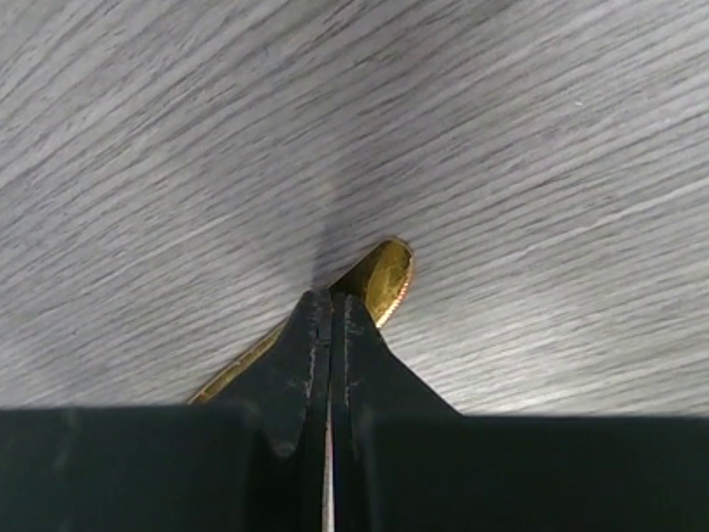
the surface at (667, 291) further than 64 millimetres from cam
yes
Distance from the surface at (503, 272) to the surface at (613, 289), in millimetres? Digits only.
22
What's the camera's distance to the surface at (492, 475), in millimetres? Digits only.
34
Which is nearer to the camera, would you say: the surface at (90, 139) or the surface at (594, 34)?
surface at (594, 34)
What distance separates the surface at (631, 238) from the camera, in millimetres? Digits only.
129
What's the range from the camera to the surface at (613, 289), in millimetres? Digits only.
137
Distance from the surface at (594, 34) to the surface at (90, 139), in millimetres? Digits only.
98
